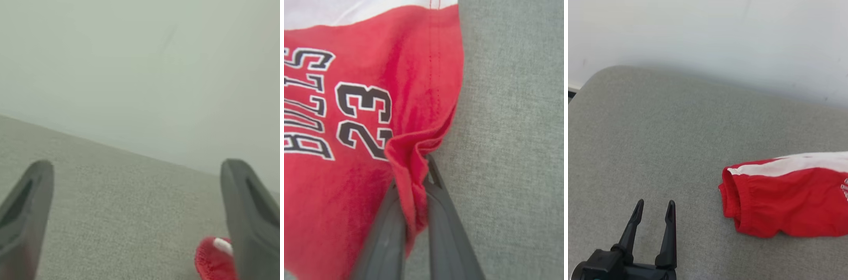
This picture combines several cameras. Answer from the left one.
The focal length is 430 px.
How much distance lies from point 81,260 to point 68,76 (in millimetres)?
428

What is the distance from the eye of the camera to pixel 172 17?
642 mm

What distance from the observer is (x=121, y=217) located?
0.377 m

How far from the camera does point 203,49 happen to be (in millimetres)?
654

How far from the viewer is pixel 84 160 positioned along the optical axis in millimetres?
471

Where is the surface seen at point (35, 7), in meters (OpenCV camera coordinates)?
(-0.158, -0.204, 0.656)

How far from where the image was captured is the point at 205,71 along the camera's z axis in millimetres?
665

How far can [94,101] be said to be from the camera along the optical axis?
69.9 cm

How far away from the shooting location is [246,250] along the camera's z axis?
3.38 inches

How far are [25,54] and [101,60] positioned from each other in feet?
0.407

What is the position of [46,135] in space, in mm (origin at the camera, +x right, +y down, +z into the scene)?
(-112, -5, 510)

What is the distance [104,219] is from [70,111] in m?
0.371

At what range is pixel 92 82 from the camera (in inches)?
27.08

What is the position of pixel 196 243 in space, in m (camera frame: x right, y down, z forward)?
(0.050, 0.091, 0.367)

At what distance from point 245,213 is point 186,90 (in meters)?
0.599

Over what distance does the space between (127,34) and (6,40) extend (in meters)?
0.195

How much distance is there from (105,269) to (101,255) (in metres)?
0.016

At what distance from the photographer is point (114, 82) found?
685mm
